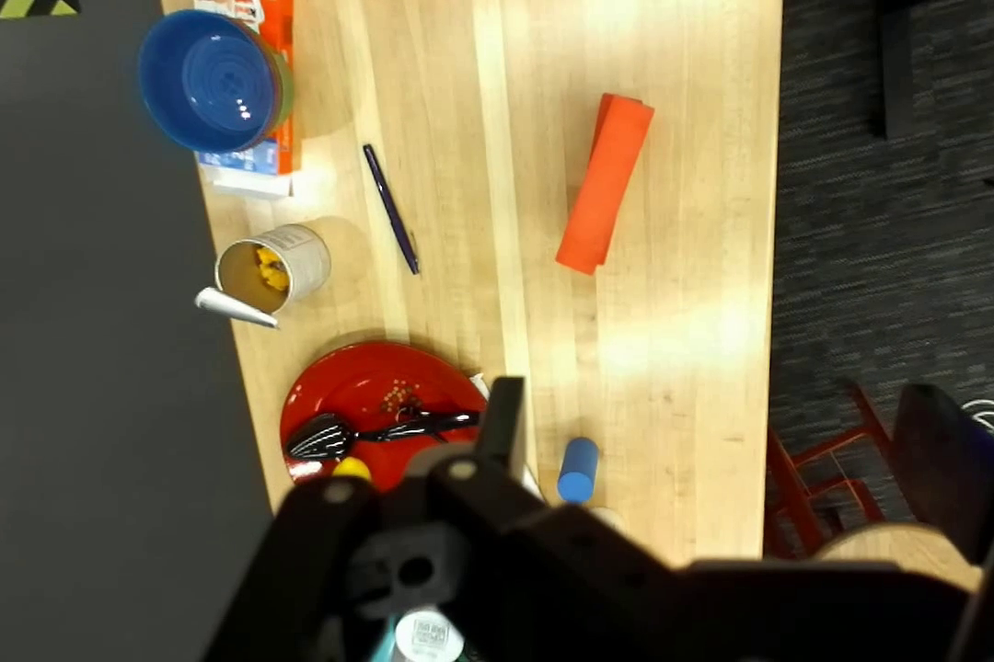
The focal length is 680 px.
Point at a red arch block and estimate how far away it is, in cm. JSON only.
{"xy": [606, 184], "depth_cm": 58.1}
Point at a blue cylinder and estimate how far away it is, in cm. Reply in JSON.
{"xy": [577, 471], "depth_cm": 70.8}
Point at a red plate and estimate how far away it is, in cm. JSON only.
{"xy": [358, 378], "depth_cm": 75.6}
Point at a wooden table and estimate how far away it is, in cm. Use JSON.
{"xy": [680, 394], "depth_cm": 74.8}
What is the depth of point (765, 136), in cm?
65.5
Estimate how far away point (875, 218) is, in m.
1.656
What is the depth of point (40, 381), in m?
1.986
